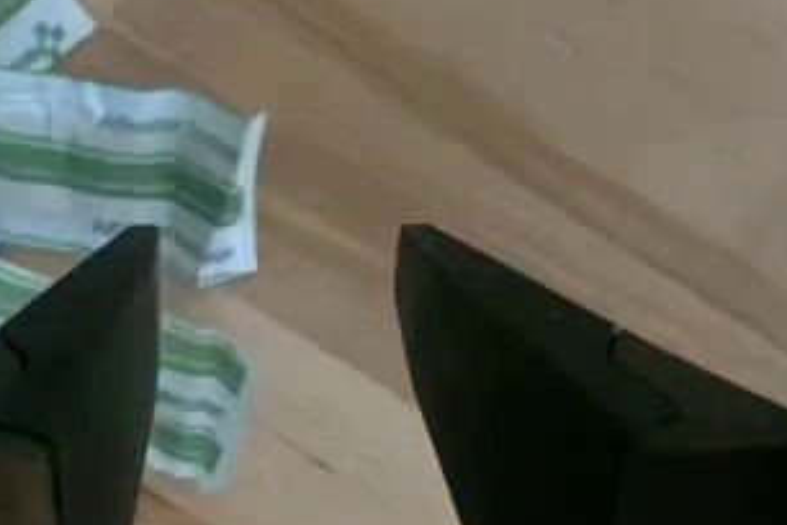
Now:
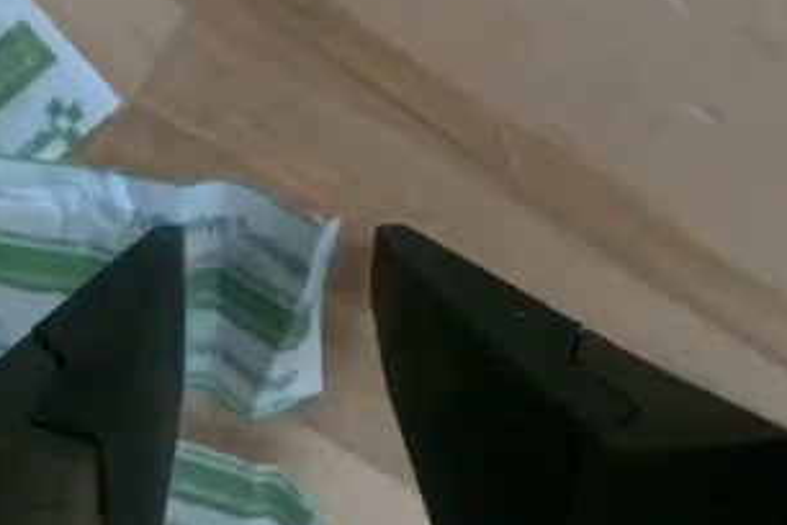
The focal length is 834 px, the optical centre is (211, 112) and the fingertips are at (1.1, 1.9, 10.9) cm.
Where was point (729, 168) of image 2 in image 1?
[582, 87]
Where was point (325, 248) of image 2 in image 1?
[253, 139]
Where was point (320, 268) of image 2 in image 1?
[250, 156]
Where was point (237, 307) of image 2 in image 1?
[184, 192]
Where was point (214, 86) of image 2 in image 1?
[169, 13]
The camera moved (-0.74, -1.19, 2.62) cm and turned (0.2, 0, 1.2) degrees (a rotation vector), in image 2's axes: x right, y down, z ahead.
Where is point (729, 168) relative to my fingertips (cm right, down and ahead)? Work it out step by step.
In image 1: (582, 87)
Lens distortion: small
With the camera's turn undone = (582, 87) rotated by (-0.2, 0, -1.2) degrees = (581, 82)
Parallax in x = 581 - 729 = -148 px
Pixels from centre = 581 - 211 = 370 px
Depth = (focal length * move right - pixels from centre * move ahead) / parallax = (834 * (-0.74) - 370 * 2.62) / (-148) = (-617.16 - 969.4) / (-148) = -1586.56 / (-148) = 10.7 cm
Right of the camera = (x - centre x) * depth / focal length = (729 - 211) * 10.7 / 834 = 6.6 cm
Down from the camera = (y - centre y) * depth / focal length = (168 - 112) * 10.7 / 834 = 0.7 cm
Offset = (right, down, depth) - fingertips = (6.6, 0.7, 10.7) - (1.1, 1.9, 10.9) = (5.5, -1.2, -0.2) cm
Is that point where the fingertips would close? no
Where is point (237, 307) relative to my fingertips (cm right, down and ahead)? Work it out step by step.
In image 1: (184, 192)
Lens distortion: small
With the camera's turn undone = (184, 192) rotated by (-0.2, 0, -1.2) degrees = (186, 195)
Parallax in y = 195 - 307 = -112 px
Pixels from centre = 195 - 112 = 83 px
Depth = (focal length * move down - pixels from centre * move ahead) / parallax = (834 * (-1.19) - 83 * 2.62) / (-112) = (-992.46 - 217.46) / (-112) = -1209.92 / (-112) = 10.8 cm
Right of the camera = (x - centre x) * depth / focal length = (237 - 211) * 10.8 / 834 = 0.3 cm
Down from the camera = (y - centre y) * depth / focal length = (307 - 112) * 10.8 / 834 = 2.5 cm
Offset = (right, down, depth) - fingertips = (0.3, 2.5, 10.8) - (1.1, 1.9, 10.9) = (-0.8, 0.6, -0.1) cm
Is that point where the fingertips would close? yes
